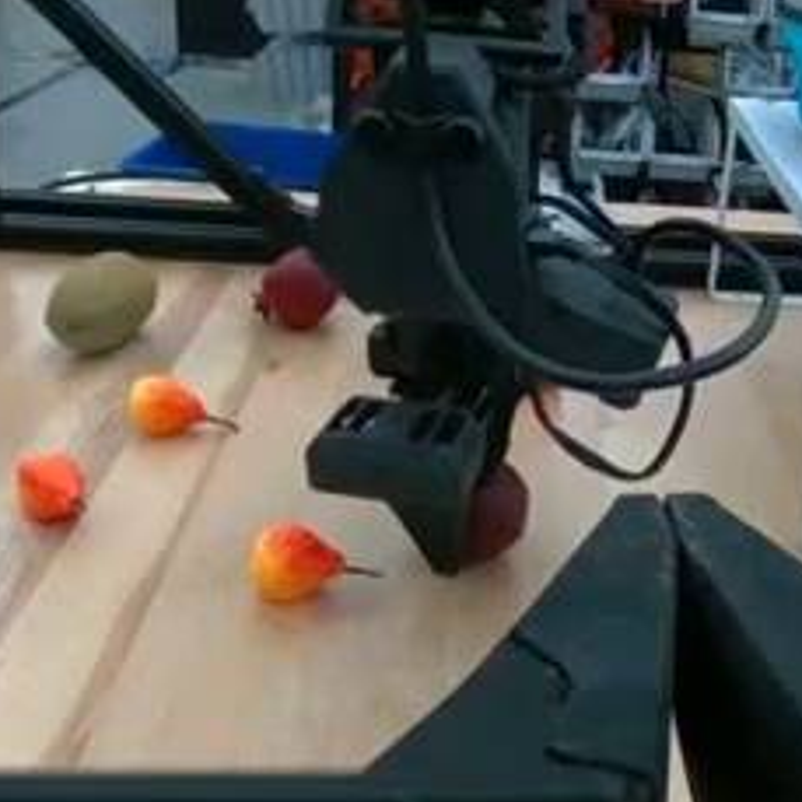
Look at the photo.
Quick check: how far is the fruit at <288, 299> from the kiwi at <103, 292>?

approx. 10.3 cm

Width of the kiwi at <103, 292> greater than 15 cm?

no

